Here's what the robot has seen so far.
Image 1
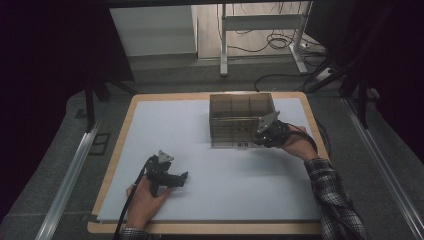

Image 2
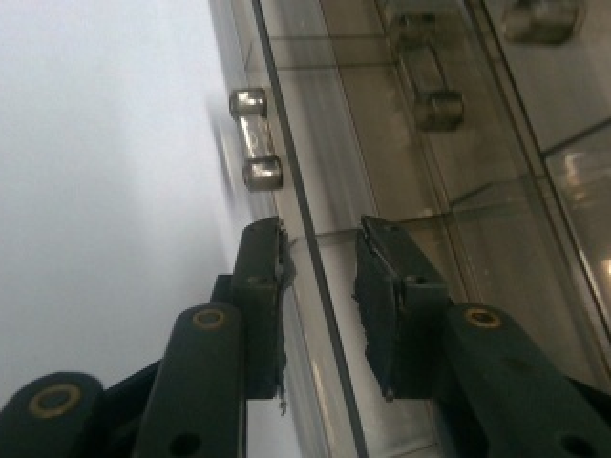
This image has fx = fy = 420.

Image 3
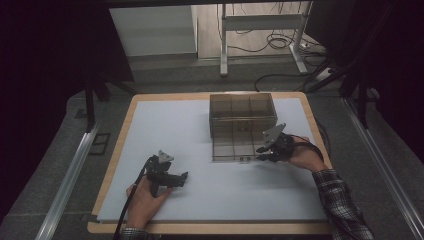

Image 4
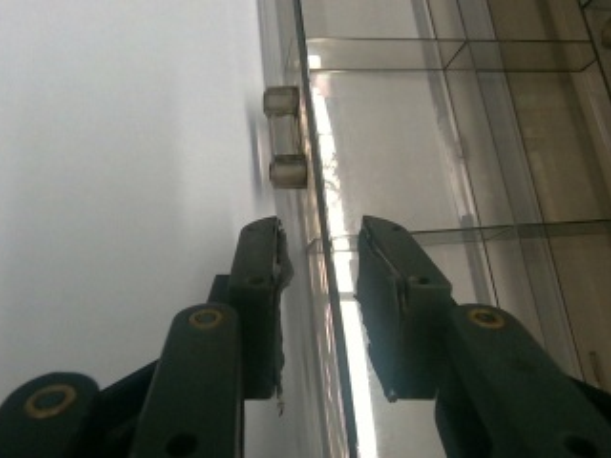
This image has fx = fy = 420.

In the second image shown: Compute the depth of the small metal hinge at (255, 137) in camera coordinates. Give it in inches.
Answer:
5.5 inches.
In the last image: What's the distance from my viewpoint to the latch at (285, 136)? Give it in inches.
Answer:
5.5 inches.
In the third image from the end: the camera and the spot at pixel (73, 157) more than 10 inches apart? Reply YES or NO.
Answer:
NO.
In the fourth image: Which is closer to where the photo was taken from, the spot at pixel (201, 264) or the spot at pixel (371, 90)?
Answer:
The spot at pixel (201, 264).
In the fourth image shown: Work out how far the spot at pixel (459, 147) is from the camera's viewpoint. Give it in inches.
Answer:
6.5 inches.
